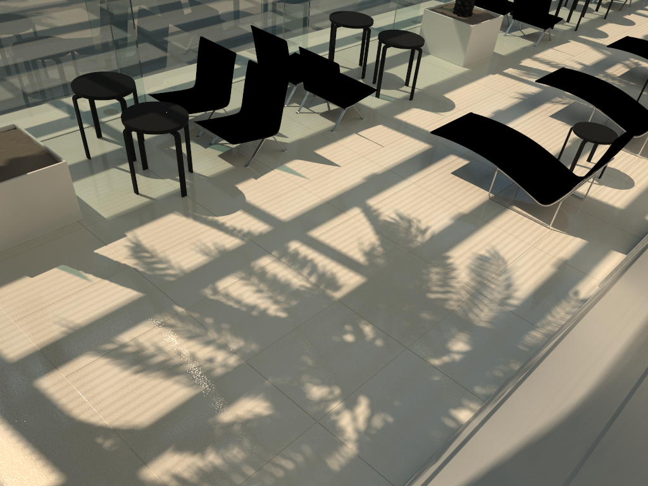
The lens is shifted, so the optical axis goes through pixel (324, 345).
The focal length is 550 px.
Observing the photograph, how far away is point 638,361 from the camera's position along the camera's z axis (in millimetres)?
405

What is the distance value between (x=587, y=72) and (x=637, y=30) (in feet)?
11.2

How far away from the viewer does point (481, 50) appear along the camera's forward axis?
967 cm

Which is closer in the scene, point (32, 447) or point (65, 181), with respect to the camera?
point (32, 447)

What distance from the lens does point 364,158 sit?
7.05 metres

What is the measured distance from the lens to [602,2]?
13147 mm

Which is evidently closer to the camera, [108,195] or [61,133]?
[108,195]

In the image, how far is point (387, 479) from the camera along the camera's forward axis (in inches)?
154

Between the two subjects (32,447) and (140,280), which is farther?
(140,280)

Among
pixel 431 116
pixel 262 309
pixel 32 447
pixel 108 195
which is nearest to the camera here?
pixel 32 447

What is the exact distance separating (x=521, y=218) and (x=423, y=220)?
120 centimetres

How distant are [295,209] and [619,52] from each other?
872cm

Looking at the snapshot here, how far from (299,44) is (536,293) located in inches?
219

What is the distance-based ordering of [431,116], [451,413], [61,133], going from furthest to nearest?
[431,116] > [61,133] > [451,413]

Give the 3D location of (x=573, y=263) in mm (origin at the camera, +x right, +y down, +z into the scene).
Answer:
(2650, -874, 5871)

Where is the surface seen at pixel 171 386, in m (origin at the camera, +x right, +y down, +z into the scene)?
(-1.19, 0.32, 4.31)

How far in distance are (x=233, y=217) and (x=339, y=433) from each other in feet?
9.60

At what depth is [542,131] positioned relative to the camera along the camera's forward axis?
8034mm

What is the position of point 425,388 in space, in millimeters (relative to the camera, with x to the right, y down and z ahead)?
(832, 349, 4520)

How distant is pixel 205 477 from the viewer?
3807 mm

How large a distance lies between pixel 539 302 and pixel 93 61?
19.1 ft

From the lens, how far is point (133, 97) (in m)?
6.51

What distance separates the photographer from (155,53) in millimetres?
7120
